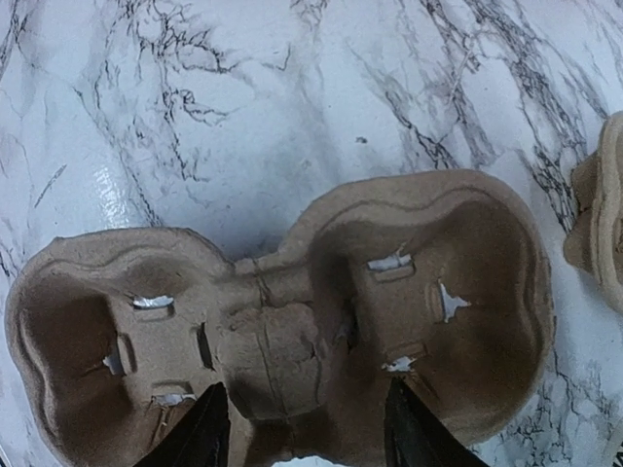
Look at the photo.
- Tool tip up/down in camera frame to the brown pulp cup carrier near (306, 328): up
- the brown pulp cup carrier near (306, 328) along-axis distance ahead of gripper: 1.0 centimeters
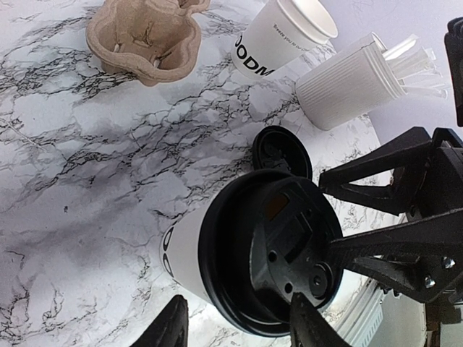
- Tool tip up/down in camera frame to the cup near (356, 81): up
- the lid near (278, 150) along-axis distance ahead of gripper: 23.0 centimeters
